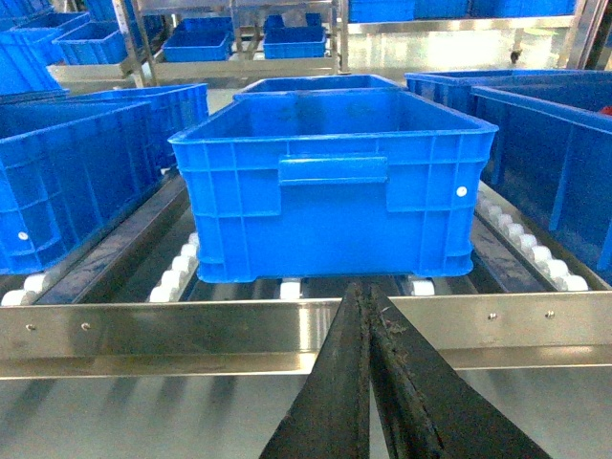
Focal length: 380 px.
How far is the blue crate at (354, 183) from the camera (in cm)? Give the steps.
Physical span ≈ 28.9 cm
Edges: (187, 189), (478, 180)
Span in pixels = √((478 − 187)² + (189 − 180)²) = 291 px
Depth = focal length × physical span / span in pixels = 380 × 28.9 / 291 = 37.7 cm
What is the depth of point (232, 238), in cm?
40.1
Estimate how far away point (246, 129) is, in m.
0.70
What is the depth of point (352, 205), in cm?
38.3
